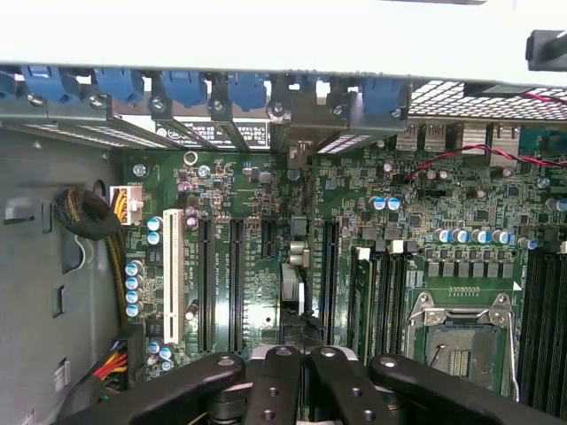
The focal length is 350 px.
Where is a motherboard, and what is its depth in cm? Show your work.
Pixel: (399, 257)
Edges: (127, 249), (530, 271)
Span in the image = sqrt((530 - 127)**2 + (271 - 249)**2) = 404 px
Real span ~ 27.4 cm
Depth = focal length * real span / span in the image = 350 * 27.4 / 404 = 23.7 cm
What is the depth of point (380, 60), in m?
0.078
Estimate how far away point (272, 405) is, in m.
0.078
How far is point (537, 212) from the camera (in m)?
0.237
